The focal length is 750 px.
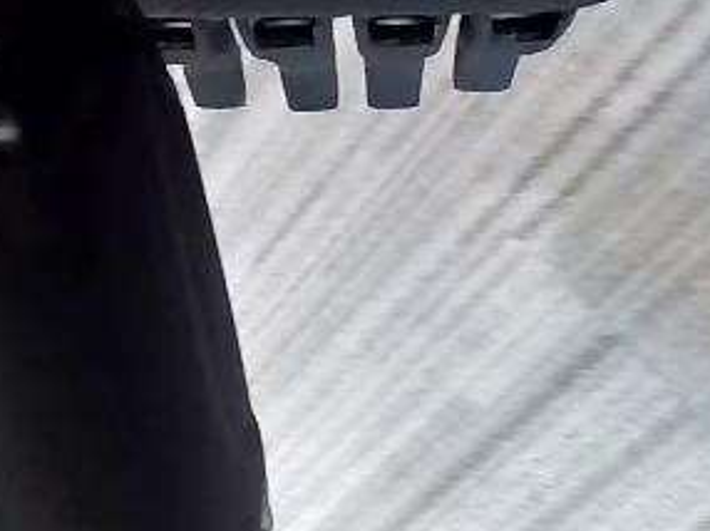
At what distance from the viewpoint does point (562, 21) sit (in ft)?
0.33

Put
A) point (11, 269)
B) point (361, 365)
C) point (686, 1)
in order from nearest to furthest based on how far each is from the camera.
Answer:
point (11, 269)
point (686, 1)
point (361, 365)

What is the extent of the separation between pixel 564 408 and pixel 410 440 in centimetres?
12.6

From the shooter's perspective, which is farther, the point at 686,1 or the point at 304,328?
the point at 304,328

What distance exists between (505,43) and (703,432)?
19.96 inches

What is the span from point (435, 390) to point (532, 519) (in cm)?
11.7

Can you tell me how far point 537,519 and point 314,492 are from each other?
0.618 feet

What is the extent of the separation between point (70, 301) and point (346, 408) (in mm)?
606

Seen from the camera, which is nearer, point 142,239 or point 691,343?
point 142,239

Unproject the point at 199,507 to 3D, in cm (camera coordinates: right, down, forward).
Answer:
(-1.3, 2.0, 6.2)

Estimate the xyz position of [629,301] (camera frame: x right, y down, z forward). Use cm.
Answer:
(19.4, 2.5, 54.4)

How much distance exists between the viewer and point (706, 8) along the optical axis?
19.99 inches

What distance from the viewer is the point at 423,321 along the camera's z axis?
60.8 cm

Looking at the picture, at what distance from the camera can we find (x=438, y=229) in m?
0.60

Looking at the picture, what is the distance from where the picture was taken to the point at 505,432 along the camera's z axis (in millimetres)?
590

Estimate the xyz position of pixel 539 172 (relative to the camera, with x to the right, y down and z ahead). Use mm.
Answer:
(138, -70, 562)

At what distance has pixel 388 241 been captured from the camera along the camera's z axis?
0.62 metres

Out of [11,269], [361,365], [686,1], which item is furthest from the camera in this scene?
[361,365]

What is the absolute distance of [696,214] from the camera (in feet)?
1.72

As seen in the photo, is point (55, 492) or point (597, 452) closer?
point (55, 492)

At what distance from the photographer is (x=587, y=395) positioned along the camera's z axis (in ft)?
1.85

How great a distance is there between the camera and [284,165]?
0.65 meters

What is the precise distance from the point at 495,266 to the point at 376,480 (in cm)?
20.7
